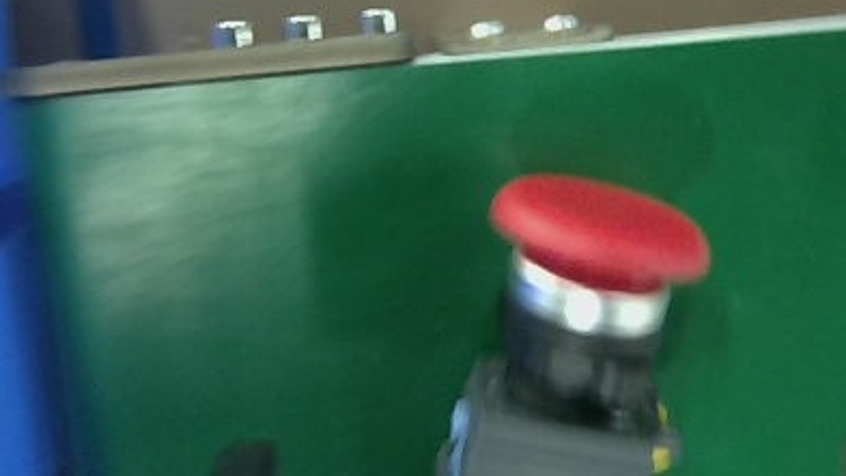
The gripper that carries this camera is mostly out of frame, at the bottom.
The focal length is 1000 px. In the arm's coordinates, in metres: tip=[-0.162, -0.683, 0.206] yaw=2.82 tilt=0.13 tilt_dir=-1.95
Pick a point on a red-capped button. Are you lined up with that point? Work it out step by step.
Red-capped button: at (601, 235)
Where the gripper would land: (536, 398)
Error right in the picture: about 0.013 m
Error up in the picture: about 0.033 m
Picture right, in the arm's axes = (cos(yaw), sin(yaw)) = (cos(2.82), sin(2.82)) = (-0.949, 0.316)
Picture up, in the arm's axes = (-sin(yaw), cos(yaw)) = (-0.316, -0.949)
Move = error right * picture right + error up * picture up = 0.013 * (-0.949, 0.316) + 0.033 * (-0.316, -0.949) = (-0.023, -0.027) m
New position = tip + move = (-0.162, -0.683) + (-0.023, -0.027) = (-0.185, -0.710) m
Distance to move = sqrt((-0.023)^2 + (-0.027)^2) = 0.035 m
Lined up (within 0.02 m)? 0.035 >= 0.02, so no
